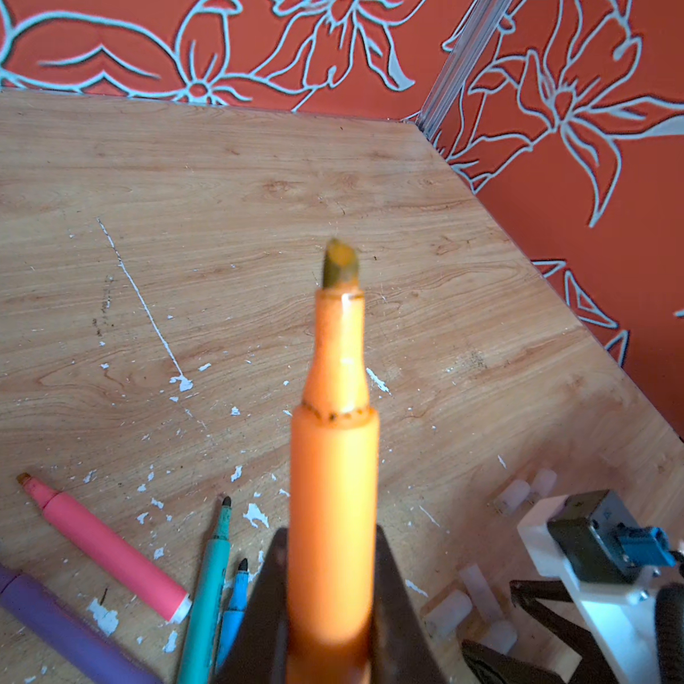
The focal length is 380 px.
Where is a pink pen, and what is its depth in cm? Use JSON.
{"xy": [134, 571], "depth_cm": 21.9}
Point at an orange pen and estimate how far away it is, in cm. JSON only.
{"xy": [335, 421], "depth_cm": 6.3}
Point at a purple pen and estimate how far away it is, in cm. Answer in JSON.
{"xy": [23, 594], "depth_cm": 19.7}
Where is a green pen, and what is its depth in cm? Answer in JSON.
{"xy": [198, 651], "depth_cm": 20.9}
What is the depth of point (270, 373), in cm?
33.2
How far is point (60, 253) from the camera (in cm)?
32.4
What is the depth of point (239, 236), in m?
0.407
